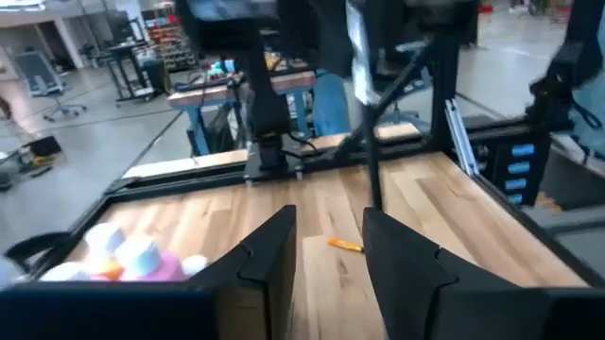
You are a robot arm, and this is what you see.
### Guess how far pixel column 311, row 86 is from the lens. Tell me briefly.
I'd estimate 162.4 cm.

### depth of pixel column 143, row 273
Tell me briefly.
Somewhere near 24.7 cm.

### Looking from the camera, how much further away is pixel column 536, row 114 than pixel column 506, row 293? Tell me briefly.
My estimate is 61.8 cm.

